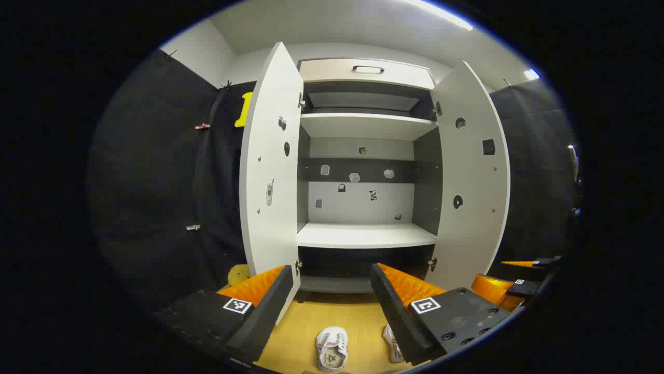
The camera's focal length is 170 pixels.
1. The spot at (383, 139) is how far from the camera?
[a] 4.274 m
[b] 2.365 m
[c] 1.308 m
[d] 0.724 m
d
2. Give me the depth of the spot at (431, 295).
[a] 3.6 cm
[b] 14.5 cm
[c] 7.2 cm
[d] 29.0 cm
c
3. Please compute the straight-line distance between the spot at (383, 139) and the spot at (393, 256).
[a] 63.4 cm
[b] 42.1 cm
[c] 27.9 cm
a
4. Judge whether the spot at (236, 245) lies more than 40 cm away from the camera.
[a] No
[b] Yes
b
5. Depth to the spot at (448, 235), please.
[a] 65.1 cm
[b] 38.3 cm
b
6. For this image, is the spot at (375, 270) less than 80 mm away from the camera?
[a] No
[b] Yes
a
